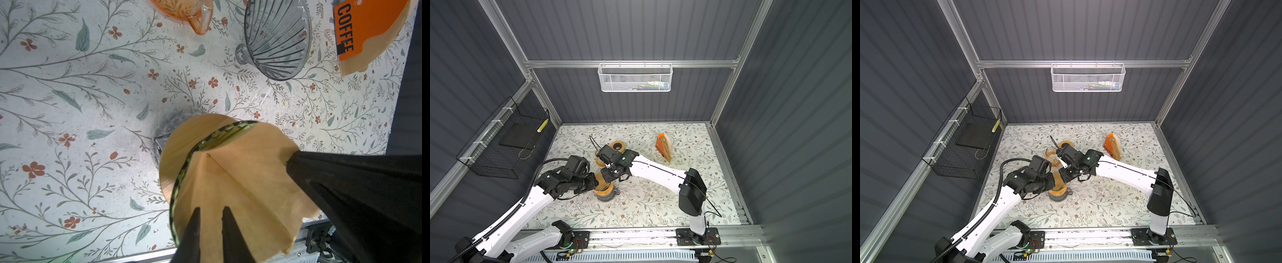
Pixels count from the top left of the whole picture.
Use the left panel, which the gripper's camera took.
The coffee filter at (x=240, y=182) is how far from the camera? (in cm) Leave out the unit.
14

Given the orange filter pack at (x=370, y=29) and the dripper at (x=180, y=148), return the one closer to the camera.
dripper

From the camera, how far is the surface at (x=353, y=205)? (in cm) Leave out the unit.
9

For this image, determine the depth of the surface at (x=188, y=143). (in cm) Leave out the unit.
13

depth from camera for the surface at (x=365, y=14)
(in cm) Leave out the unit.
29

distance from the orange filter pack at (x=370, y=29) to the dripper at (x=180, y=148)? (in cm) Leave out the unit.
43

